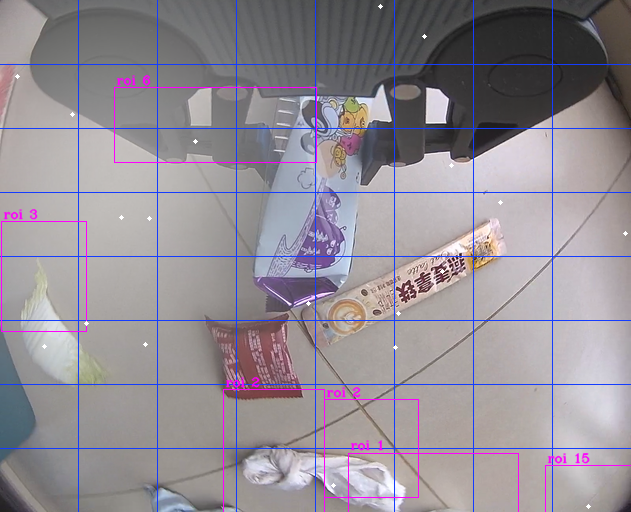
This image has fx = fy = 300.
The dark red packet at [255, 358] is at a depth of 182 mm.
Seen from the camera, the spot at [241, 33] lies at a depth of 46 mm.
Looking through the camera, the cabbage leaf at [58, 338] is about 195 mm away.
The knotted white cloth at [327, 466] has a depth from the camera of 181 mm.
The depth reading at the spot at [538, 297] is 190 mm.
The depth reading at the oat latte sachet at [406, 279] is 186 mm.
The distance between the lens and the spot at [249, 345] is 180 mm.
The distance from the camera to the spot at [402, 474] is 196 mm.
